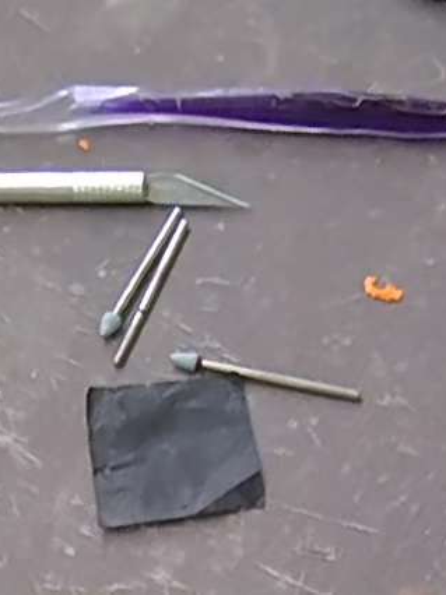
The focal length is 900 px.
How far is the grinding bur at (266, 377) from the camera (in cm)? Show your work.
Endpoints: (169, 358), (360, 392)
Physical size ≈ 4.3 cm
Size in pixels = √((360 - 169)² + (392 - 358)²) = 194 px
Depth = focal length · physical size / size in pixels = 900 · 4.3 / 194 = 19.9 cm
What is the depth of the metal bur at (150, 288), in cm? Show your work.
Endpoints: (187, 220), (116, 367)
Physical size ≈ 3.9 cm
Size in pixels = √((187 - 116)² + (367 - 220)²) = 163 px
Depth = focal length · physical size / size in pixels = 900 · 3.9 / 163 = 21.5 cm
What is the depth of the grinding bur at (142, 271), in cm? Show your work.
Endpoints: (177, 207), (102, 338)
Physical size ≈ 3.7 cm
Size in pixels = √((177 - 102)² + (338 - 207)²) = 151 px
Depth = focal length · physical size / size in pixels = 900 · 3.7 / 151 = 22.1 cm
